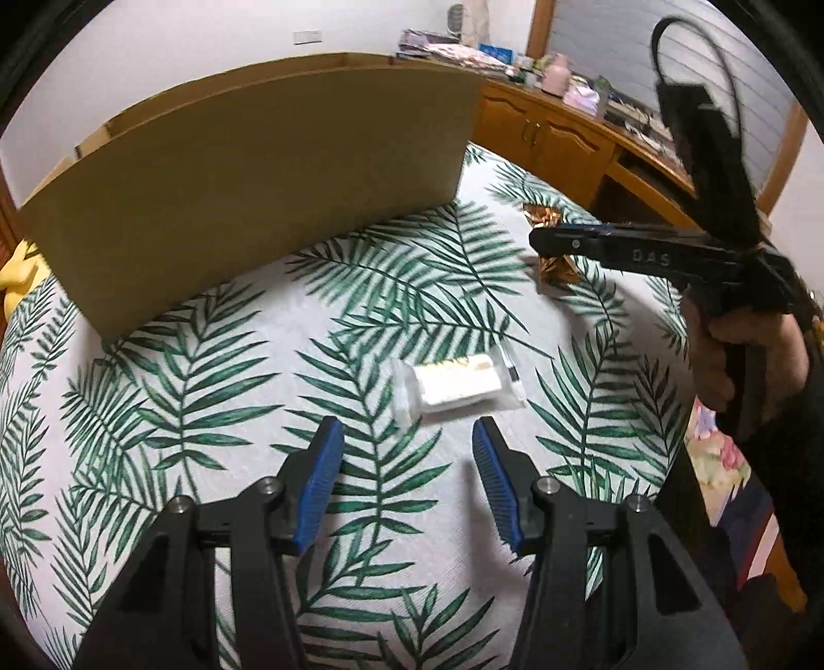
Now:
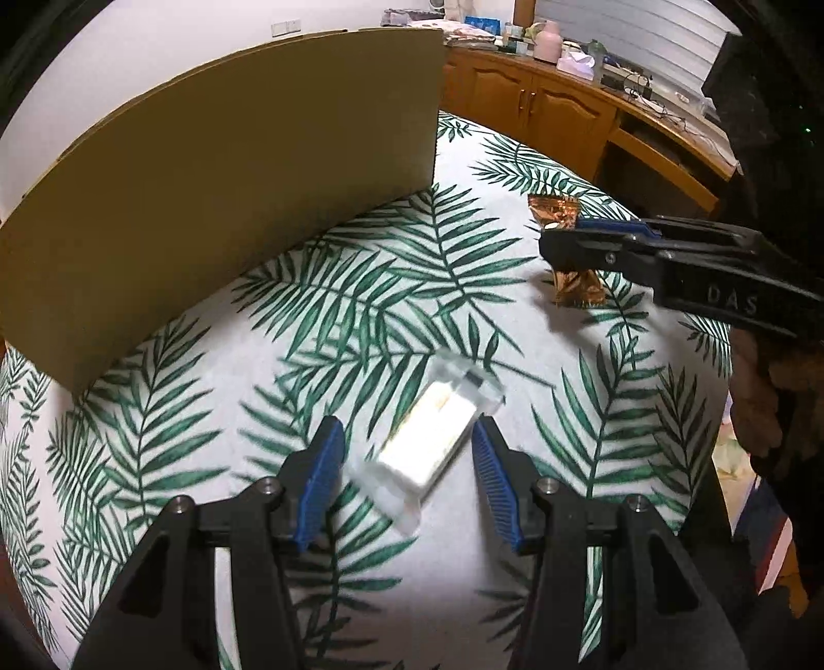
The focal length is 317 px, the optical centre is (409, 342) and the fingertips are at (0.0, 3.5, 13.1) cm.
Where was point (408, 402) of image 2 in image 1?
[441, 358]
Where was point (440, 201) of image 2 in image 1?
[462, 213]
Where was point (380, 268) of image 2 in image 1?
[417, 259]
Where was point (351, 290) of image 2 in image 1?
[393, 272]
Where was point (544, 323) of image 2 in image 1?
[544, 313]
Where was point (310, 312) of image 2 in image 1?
[360, 285]
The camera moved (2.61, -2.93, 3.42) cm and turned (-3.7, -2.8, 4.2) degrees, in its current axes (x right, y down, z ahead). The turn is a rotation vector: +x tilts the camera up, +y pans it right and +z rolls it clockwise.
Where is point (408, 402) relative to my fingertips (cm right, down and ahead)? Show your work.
Same point in image 1: (441, 358)
Lens distortion: small
Corrected for the turn = (441, 358) rotated by (3.7, 2.8, -4.2) degrees = (457, 335)
Parallax in y = 335 - 402 = -67 px
Pixels from centre = 335 - 342 = -7 px
Depth = (focal length * move down - pixels from centre * move ahead) / parallax = (317 * (-2.93) - (-7) * 3.42) / (-67) = (-928.81 - (-23.94)) / (-67) = -904.87 / (-67) = 13.5 cm
Right of the camera = (x - centre x) * depth / focal length = (408 - 409) * 13.5 / 317 = 0.0 cm
Down from the camera = (y - centre y) * depth / focal length = (402 - 342) * 13.5 / 317 = 2.6 cm
Offset = (right, down, depth) - fingertips = (0.0, 2.6, 13.5) - (0.0, 3.5, 13.1) = (0.0, -0.9, 0.4) cm
Between the fingers? maybe
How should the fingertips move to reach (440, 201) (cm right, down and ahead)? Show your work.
Same point in image 1: (462, 213)
Lens distortion: small
Corrected for the turn = (462, 213) rotated by (3.7, 2.8, -4.2) degrees = (469, 183)
Parallax in x = 469 - 440 = 29 px
Pixels from centre = 469 - 409 = 60 px
Depth = (focal length * move right - pixels from centre * move ahead) / parallax = (317 * 2.61 - 60 * 3.42) / 29 = (827.37 - 205.2) / 29 = 622.17 / 29 = 21.5 cm
Right of the camera ≈ 2.3 cm
Down from the camera ≈ -10.3 cm
Offset = (right, down, depth) - fingertips = (2.3, -10.3, 21.5) - (0.0, 3.5, 13.1) = (2.3, -13.8, 8.4) cm
Between the fingers? no
